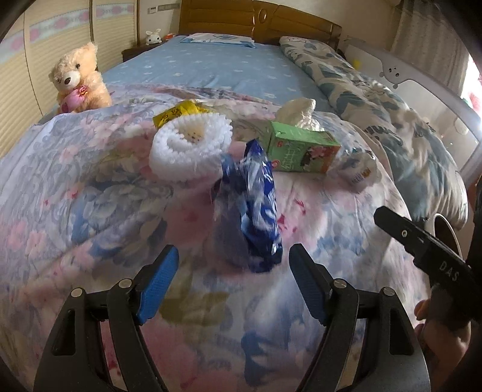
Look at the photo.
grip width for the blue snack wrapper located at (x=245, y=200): 40mm
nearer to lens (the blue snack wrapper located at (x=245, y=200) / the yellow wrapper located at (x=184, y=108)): the blue snack wrapper
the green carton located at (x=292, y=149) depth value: 186mm
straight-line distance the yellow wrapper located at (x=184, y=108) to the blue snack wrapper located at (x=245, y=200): 135mm
